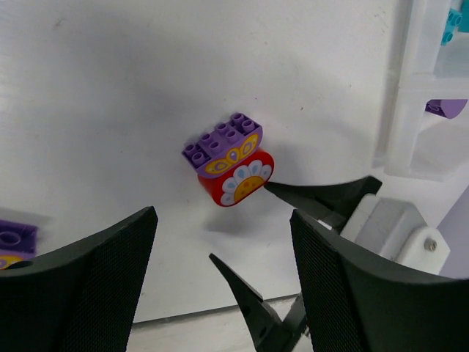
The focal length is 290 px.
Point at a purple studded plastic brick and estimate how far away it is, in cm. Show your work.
Position in the image: (235, 138)
Opposite edges: (193, 167), (257, 123)
Size in the image = sqrt((257 - 193)^2 + (167 - 123)^2) = 78 px
Real size: about 6.2 cm
Distance = focal length * real size / size in the image = 290 * 6.2 / 78 = 23.1 cm
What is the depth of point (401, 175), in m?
0.369
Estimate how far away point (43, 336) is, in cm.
6.7
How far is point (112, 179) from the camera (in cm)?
22.2
